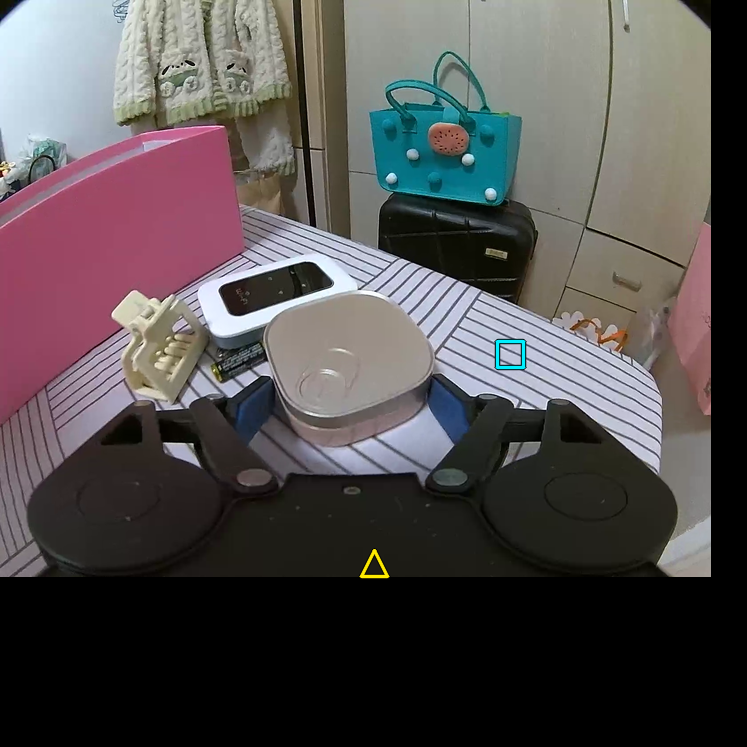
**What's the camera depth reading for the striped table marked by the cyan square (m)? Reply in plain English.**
Roughly 0.185m.

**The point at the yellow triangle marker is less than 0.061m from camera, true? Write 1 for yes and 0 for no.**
1

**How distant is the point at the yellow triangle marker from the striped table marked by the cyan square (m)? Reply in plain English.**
About 0.174m, straight-line.

